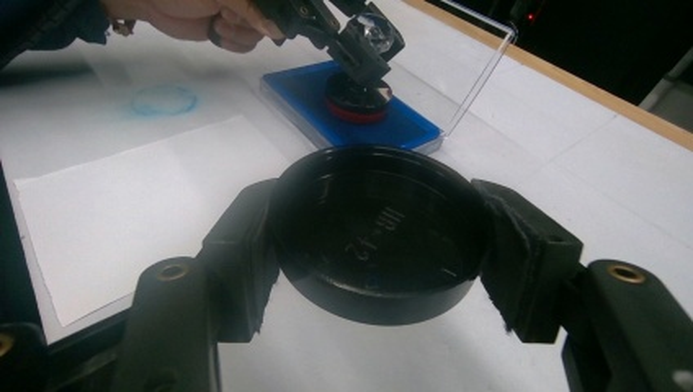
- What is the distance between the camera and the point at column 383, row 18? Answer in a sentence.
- In camera coordinates, the point at column 383, row 18 has a depth of 25.4 centimetres.
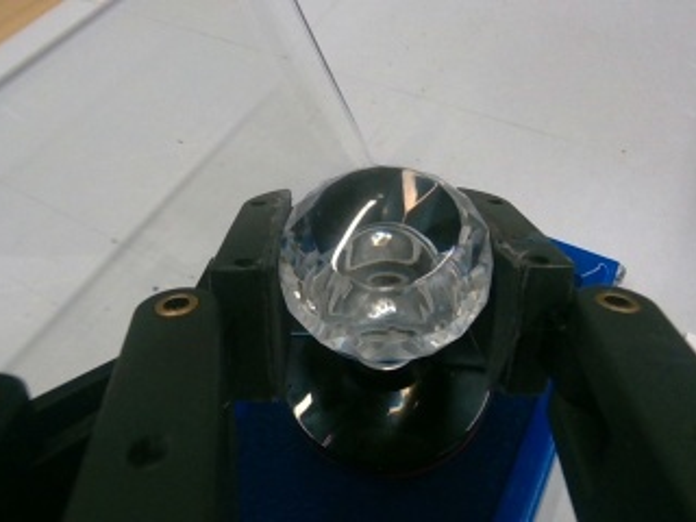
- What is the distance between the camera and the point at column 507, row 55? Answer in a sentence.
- In camera coordinates, the point at column 507, row 55 has a depth of 21.9 centimetres.
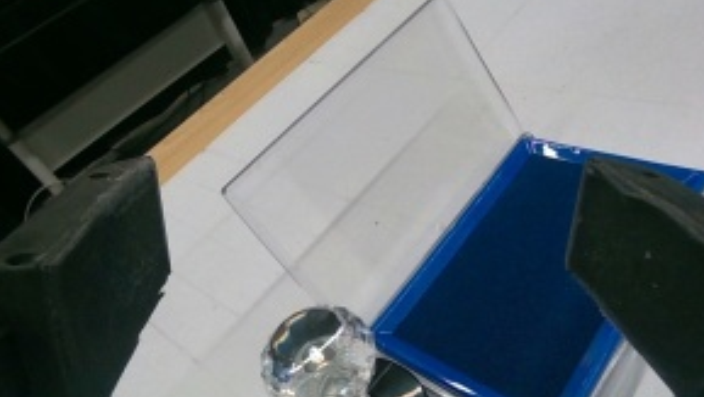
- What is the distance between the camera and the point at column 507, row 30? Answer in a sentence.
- In camera coordinates, the point at column 507, row 30 has a depth of 38.0 centimetres.
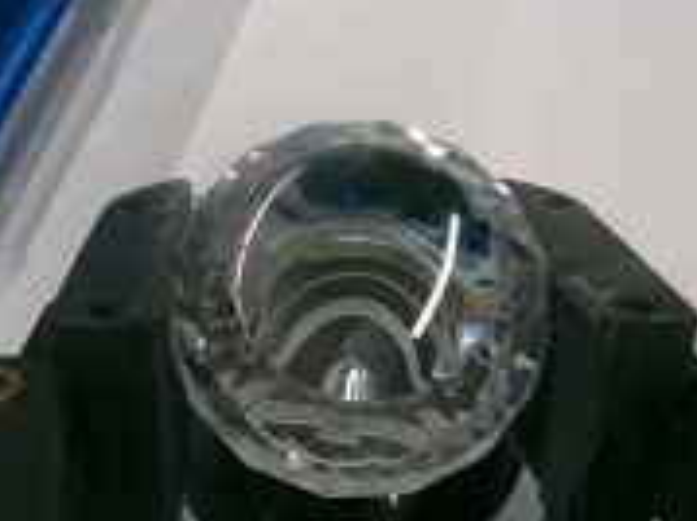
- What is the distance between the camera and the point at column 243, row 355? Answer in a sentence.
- In camera coordinates, the point at column 243, row 355 has a depth of 9.0 centimetres.
